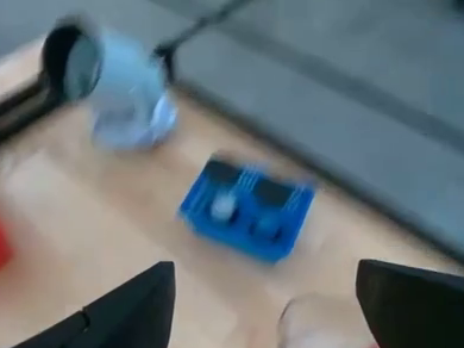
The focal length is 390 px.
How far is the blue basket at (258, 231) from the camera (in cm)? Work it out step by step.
True span ≈ 10.7 cm
Edges: (229, 244), (260, 169)
Span in the image = √((260 − 229)² + (244 − 169)²) = 81 px
Depth = focal length × true span ÷ span in the image = 390 × 10.7 ÷ 81 = 51.5 cm
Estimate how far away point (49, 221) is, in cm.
55.4
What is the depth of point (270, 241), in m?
0.535
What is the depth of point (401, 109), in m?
1.909
